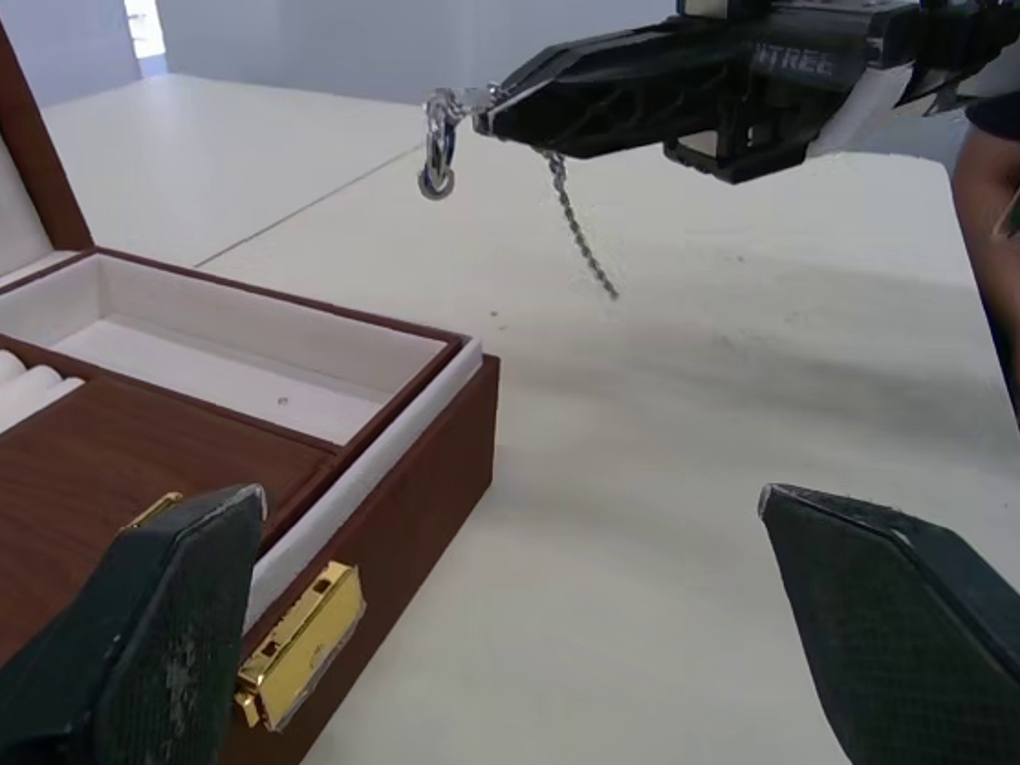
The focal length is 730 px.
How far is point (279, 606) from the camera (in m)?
0.14
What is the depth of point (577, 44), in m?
0.20
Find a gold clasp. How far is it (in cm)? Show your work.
Position in the image: (299, 632)
Edge pixels: (243, 720), (360, 578)
Span in pixels = sqrt((360 - 243)**2 + (720 - 578)**2) = 184 px
Actual span ~ 3.7 cm
Depth = focal length * actual span / span in pixels = 730 * 3.7 / 184 = 14.7 cm
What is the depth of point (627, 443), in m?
0.27
